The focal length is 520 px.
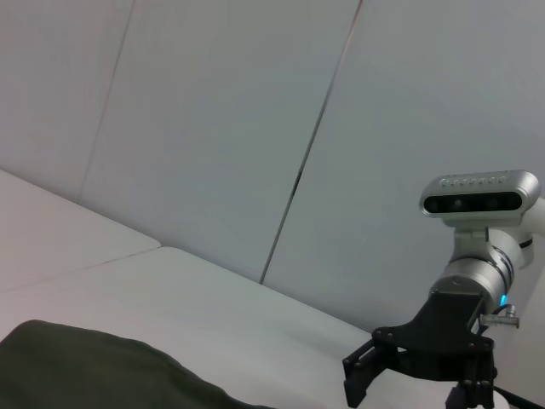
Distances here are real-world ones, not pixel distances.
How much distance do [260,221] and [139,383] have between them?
43.6 cm

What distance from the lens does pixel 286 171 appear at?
2.779 ft

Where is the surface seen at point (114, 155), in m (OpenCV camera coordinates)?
(-0.273, -0.094, 0.934)

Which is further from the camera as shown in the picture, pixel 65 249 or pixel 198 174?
pixel 198 174

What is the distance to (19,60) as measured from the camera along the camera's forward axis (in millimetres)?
973

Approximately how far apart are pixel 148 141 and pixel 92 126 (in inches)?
4.51

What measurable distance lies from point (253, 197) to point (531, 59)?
45.7cm

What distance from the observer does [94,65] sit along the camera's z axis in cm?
93.1

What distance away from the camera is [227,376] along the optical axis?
0.544 metres

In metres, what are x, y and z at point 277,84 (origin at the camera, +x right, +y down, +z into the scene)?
(0.017, -0.199, 0.841)

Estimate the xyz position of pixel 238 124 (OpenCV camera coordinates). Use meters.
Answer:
(-0.046, -0.138, 0.864)

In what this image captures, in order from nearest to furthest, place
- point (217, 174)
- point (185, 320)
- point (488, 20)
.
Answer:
point (185, 320) → point (488, 20) → point (217, 174)

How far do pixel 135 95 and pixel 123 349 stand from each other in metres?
0.536

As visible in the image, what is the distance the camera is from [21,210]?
82.6 cm

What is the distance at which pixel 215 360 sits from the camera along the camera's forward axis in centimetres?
56.9

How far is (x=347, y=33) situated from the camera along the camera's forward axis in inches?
31.68

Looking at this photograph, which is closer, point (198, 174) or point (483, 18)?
point (483, 18)

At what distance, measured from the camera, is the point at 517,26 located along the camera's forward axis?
739mm

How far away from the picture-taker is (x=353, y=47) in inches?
31.61

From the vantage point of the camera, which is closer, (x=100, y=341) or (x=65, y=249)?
(x=100, y=341)

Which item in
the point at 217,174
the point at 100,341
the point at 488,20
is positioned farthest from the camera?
the point at 217,174

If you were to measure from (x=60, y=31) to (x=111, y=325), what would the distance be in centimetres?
61.9

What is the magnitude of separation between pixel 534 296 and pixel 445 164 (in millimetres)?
248
